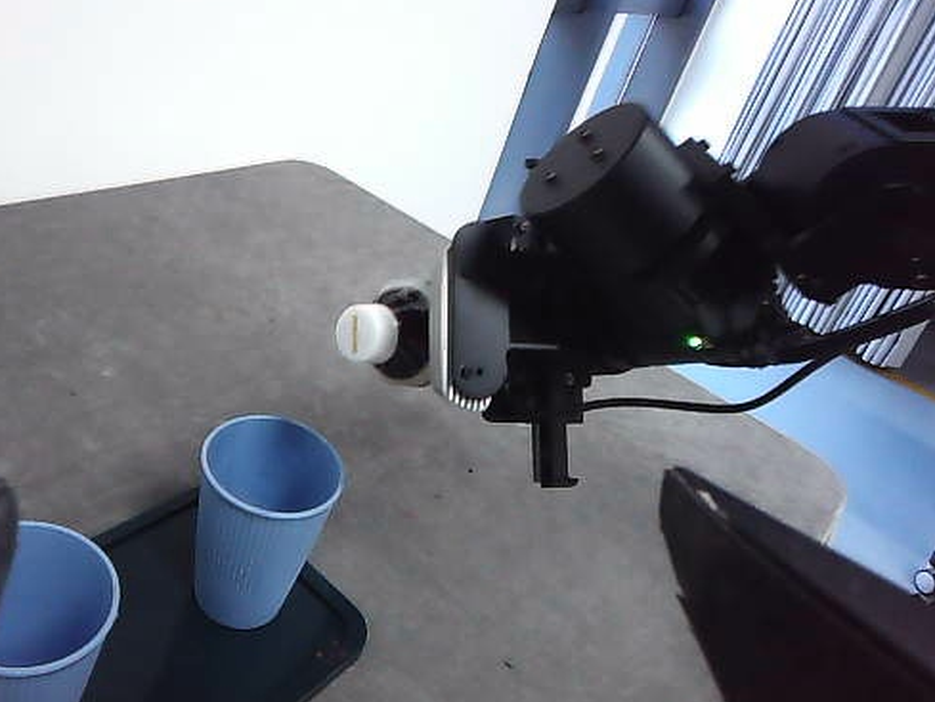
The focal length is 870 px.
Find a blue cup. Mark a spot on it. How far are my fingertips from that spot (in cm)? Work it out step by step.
Where the fingertips would meet: at (348, 499), depth ≈ 12.3 cm
Blue cup: at (274, 475), depth ≈ 54.4 cm
Forward = object depth - fingertip depth = 54.4 - 12.3 = 42.1 cm
Right of the fingertips ≈ -4.3 cm
Down from the fingertips ≈ 8.6 cm
Total distance = √(forward² + right² + down²) = √(42.1² + (-4.3)² + 8.6²) = 43.2 cm
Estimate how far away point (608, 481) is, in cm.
78.1
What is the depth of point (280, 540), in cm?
48.4
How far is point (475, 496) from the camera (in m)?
0.711
